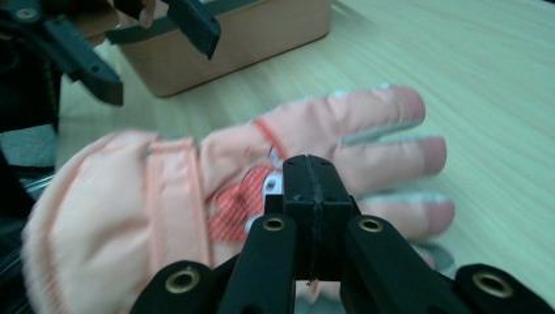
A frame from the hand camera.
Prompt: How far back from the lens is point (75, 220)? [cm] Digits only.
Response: 13.4

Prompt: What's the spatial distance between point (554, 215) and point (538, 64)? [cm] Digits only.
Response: 17.7

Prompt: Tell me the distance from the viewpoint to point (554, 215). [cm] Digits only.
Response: 19.1

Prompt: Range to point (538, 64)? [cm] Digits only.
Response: 28.3

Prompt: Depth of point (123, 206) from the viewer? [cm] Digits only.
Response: 15.0

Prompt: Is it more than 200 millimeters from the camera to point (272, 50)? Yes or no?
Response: yes

